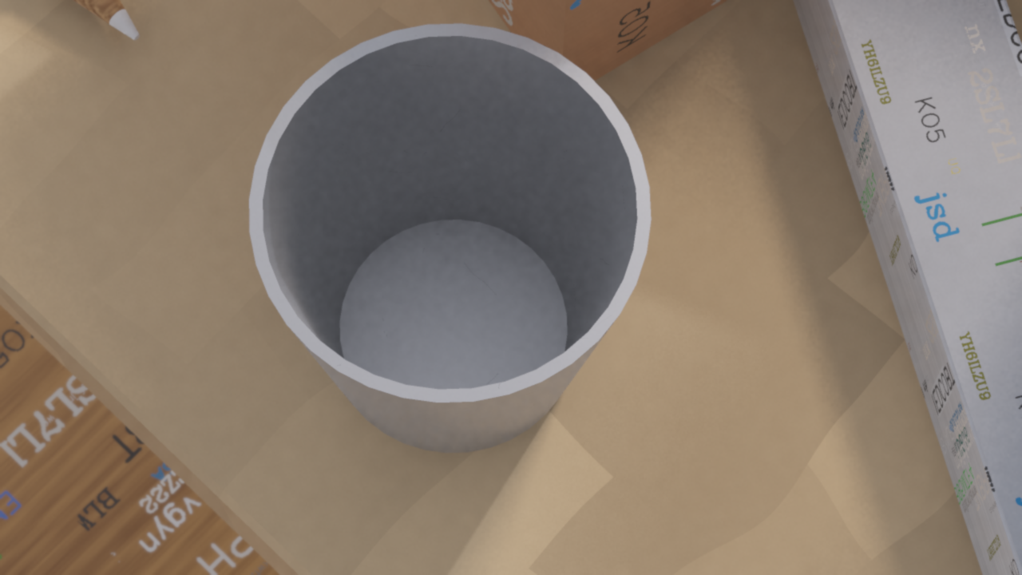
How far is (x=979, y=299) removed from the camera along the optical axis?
29.71 inches

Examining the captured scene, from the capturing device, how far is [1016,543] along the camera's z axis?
73.6cm

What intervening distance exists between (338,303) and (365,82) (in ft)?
0.254

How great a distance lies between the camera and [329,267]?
2.534 ft

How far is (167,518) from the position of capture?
5.512 ft

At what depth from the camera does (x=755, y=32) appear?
2.685 ft

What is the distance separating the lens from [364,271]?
2.603 ft

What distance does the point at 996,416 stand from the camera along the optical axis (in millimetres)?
746

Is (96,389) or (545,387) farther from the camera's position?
(96,389)

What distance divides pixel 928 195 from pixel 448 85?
0.119 metres

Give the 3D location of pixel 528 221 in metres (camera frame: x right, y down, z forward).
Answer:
(0.004, -0.016, 0.785)

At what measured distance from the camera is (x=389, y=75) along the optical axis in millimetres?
730

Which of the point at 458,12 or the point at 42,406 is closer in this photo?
the point at 458,12

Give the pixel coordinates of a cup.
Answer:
(450, 228)

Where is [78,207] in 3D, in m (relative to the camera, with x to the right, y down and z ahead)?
(-0.108, -0.020, 0.802)

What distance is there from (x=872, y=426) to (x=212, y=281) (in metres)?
0.167

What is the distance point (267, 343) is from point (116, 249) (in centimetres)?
4.5

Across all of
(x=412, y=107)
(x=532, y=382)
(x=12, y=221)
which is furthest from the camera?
(x=12, y=221)
